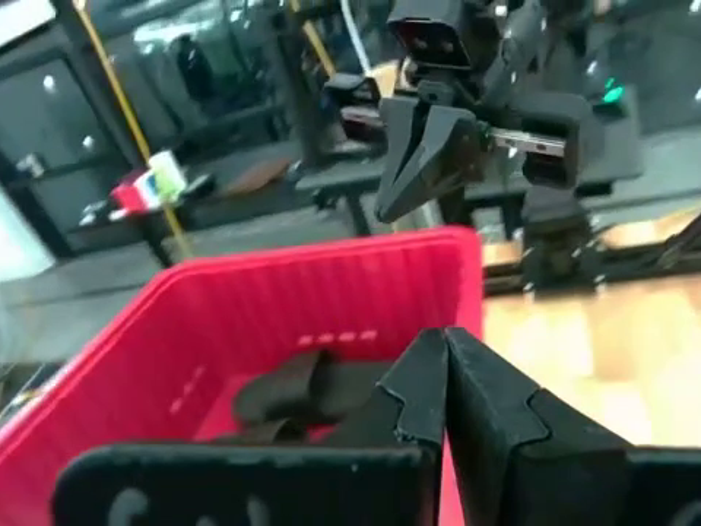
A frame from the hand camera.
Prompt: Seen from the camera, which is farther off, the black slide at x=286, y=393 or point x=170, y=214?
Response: point x=170, y=214

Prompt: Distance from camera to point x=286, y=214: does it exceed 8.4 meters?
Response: No.

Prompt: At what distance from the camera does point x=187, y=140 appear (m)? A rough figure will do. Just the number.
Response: 4.2

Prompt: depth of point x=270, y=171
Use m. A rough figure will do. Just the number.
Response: 2.2

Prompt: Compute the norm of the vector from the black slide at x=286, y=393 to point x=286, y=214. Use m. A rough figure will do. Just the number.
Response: 3.5

